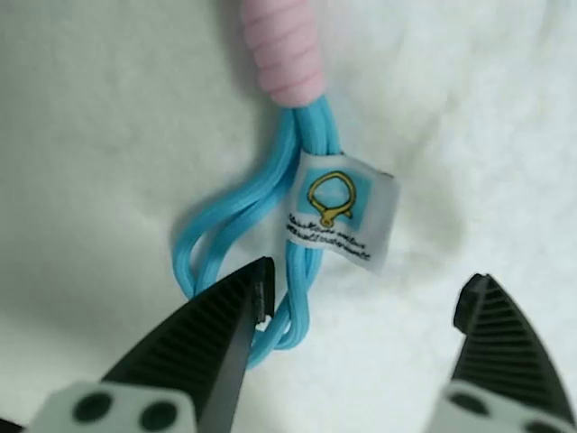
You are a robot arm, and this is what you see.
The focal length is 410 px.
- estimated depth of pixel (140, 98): 5.4 in.
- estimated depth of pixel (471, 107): 5.2 in.
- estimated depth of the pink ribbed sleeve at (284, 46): 4.5 in.
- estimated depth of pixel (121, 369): 3.5 in.
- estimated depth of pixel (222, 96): 5.4 in.
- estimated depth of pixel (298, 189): 5.4 in.
